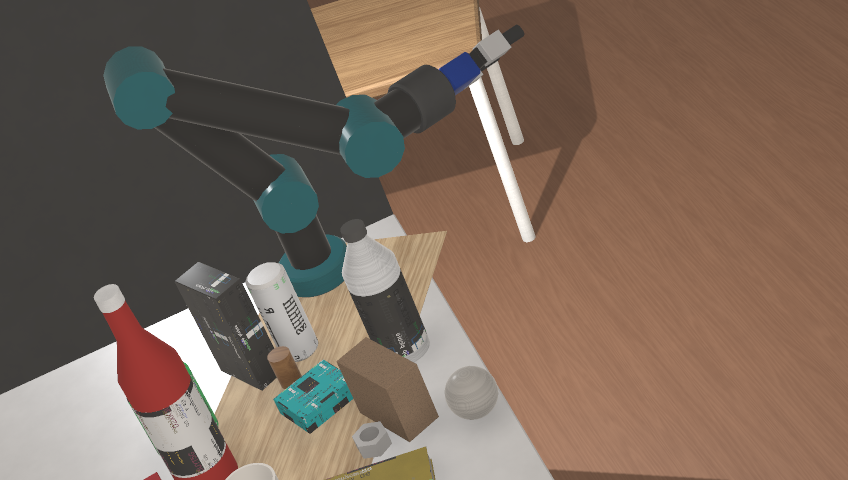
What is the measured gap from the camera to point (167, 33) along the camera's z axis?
2126mm

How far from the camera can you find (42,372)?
2329 millimetres

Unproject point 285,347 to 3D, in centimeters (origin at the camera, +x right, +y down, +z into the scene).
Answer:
(-17.7, 13.8, 196.8)

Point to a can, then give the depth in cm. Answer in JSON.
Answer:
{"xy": [281, 310], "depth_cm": 196.3}

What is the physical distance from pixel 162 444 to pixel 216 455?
0.069m

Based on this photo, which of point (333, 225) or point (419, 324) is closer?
point (419, 324)

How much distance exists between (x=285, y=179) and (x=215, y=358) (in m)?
0.255

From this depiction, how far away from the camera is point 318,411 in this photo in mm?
1891

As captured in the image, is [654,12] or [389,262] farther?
[654,12]

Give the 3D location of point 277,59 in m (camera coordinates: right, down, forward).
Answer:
(-0.209, -0.258, 2.195)

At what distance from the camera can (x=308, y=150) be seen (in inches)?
89.82

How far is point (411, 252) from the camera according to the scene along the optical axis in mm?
2133

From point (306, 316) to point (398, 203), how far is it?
1.497 meters

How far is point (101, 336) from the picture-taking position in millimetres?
2330

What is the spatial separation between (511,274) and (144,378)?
148.5 centimetres

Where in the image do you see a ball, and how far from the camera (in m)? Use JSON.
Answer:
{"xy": [471, 392], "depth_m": 1.781}

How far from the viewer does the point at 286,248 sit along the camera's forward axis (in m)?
2.105

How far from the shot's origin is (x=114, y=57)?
194.5 centimetres

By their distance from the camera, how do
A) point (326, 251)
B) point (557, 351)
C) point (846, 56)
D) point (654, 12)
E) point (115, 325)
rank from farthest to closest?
point (654, 12) > point (846, 56) > point (557, 351) > point (326, 251) > point (115, 325)
